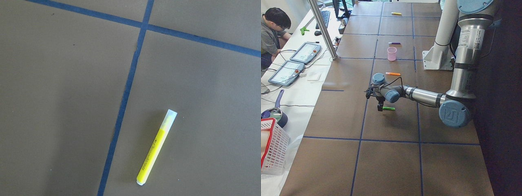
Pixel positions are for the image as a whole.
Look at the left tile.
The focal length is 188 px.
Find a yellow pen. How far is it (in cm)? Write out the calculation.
Location: (157, 147)
Opposite edges: (138, 184), (173, 111)
Apparent span = sqrt((173 - 138)^2 + (184 - 111)^2) = 81 px
Physical span ≈ 13.5 cm
Depth = focal length * physical span / apparent span = 188 * 13.5 / 81 = 31.3 cm
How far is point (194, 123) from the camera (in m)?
0.318
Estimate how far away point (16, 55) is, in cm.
32.8
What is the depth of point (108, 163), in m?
0.322
